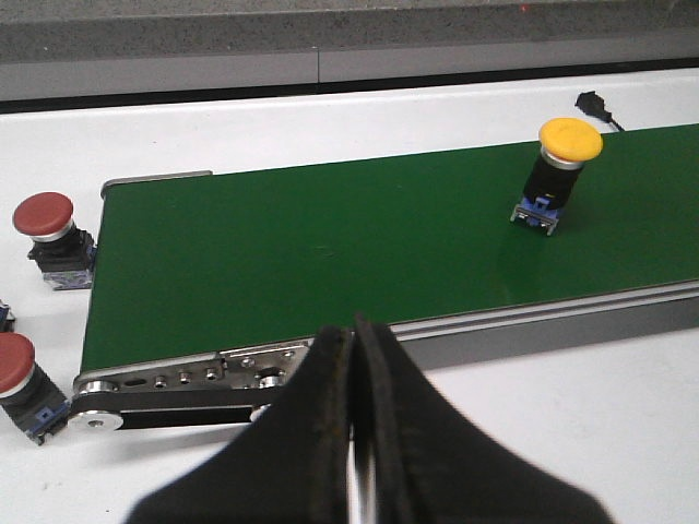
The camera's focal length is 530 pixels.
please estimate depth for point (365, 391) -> around 102 millimetres
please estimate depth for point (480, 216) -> around 386 millimetres
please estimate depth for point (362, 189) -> around 400 millimetres
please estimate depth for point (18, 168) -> around 493 millimetres
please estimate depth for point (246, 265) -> around 352 millimetres
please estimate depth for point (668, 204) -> around 399 millimetres
